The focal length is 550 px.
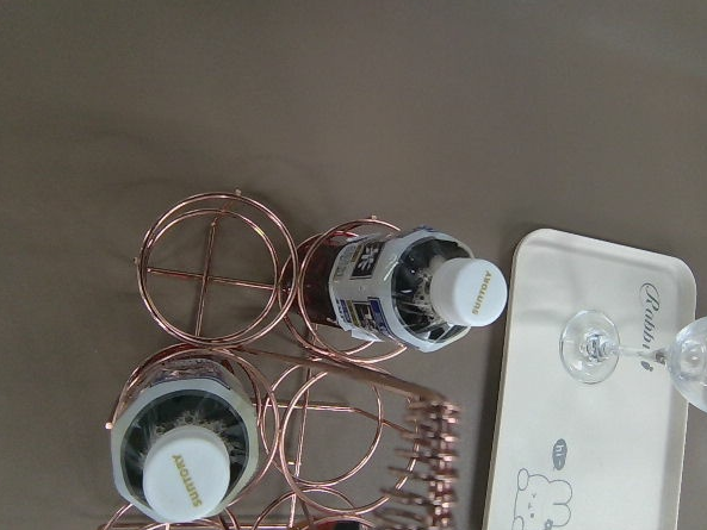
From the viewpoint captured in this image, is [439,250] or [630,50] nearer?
[439,250]

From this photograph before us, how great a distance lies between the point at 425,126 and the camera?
481 millimetres

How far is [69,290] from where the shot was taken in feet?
1.253

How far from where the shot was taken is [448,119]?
0.489m

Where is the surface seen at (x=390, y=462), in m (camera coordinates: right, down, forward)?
(0.030, 0.163, 0.457)

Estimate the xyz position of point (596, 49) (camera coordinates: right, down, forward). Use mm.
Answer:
(243, -216, 550)

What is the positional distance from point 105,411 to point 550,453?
14.97 inches

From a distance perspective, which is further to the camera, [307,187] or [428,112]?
[428,112]

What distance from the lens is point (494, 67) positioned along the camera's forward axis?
508 millimetres

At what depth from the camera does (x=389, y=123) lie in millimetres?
469

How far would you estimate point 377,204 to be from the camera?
46.2 centimetres

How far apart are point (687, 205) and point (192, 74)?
20.00 inches

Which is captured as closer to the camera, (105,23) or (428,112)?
(105,23)

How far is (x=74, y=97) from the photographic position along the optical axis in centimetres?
38.8

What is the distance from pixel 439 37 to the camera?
0.490 metres

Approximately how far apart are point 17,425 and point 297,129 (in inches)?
11.36

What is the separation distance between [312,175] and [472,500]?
1.017ft

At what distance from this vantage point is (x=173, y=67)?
411mm

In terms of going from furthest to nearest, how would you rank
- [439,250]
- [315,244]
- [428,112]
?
[428,112] > [315,244] > [439,250]

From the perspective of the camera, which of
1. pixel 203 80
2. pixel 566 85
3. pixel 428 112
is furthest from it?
pixel 566 85

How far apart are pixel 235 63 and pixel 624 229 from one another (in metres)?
0.400

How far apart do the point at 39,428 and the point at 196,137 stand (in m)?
0.229

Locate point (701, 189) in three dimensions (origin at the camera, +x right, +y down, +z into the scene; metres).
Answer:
(0.373, -0.081, 0.590)
